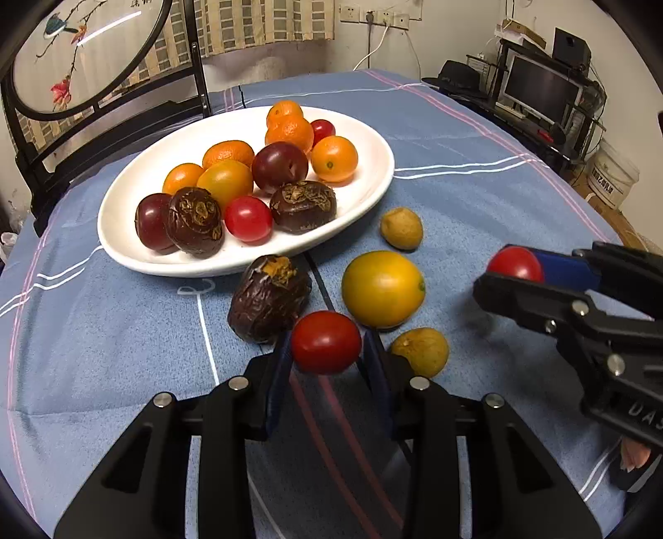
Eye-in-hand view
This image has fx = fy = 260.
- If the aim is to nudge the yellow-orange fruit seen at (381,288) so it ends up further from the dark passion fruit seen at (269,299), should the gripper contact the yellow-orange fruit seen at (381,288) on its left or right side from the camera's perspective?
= left
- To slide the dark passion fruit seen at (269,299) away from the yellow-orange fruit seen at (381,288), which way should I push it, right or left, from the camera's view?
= left
